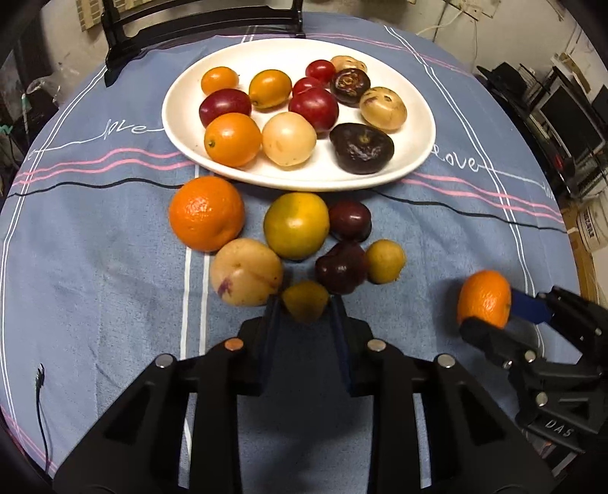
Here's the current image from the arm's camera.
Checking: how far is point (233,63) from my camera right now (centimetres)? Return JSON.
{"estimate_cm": 20.5}
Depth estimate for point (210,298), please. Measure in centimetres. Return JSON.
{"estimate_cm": 13.3}
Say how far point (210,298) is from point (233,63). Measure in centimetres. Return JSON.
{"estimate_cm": 25.5}
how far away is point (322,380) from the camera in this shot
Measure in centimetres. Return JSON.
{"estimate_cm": 11.9}
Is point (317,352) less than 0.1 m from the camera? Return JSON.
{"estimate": false}
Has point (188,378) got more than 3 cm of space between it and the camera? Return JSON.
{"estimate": true}
